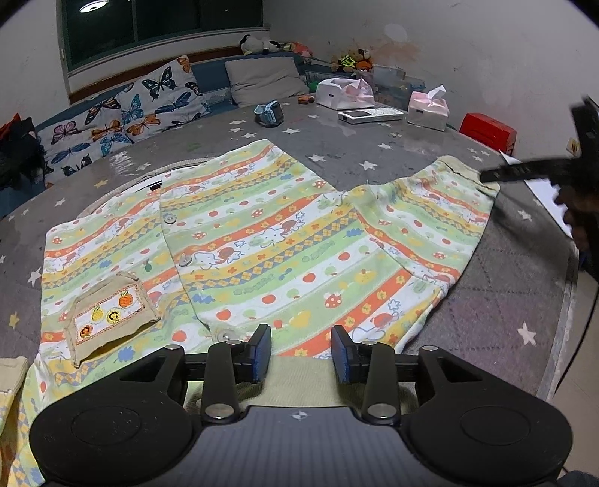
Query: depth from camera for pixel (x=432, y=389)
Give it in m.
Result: That's 0.07 m.
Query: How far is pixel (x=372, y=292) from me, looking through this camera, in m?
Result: 0.19 m, roughly.
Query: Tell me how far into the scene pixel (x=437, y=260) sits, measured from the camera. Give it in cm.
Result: I'd say 21 cm.
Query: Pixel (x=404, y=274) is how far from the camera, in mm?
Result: It's roughly 195 mm from the lens.
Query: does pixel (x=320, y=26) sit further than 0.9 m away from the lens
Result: Yep.
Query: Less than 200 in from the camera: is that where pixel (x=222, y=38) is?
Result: Yep.
